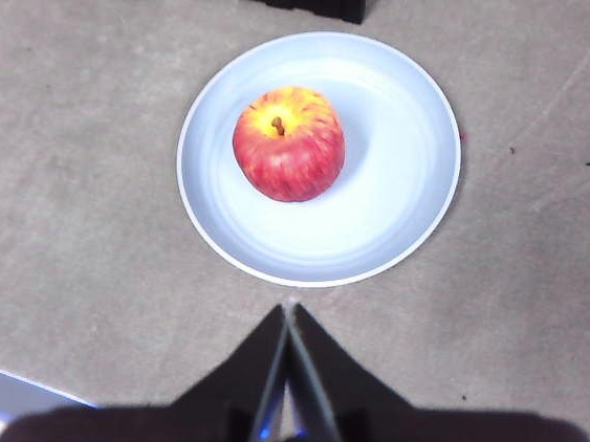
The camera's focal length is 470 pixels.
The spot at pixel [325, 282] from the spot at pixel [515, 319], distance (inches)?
4.9 in
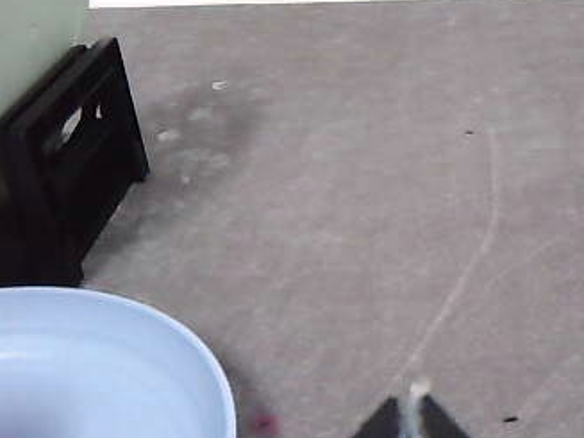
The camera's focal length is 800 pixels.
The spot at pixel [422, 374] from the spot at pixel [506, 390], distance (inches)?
1.3 in
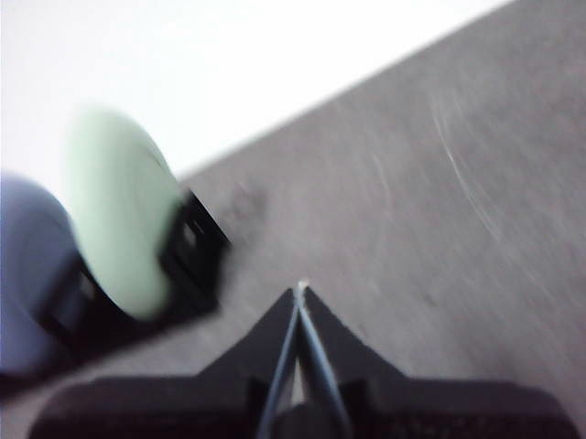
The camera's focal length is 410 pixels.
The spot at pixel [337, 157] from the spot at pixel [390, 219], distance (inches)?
6.8 in
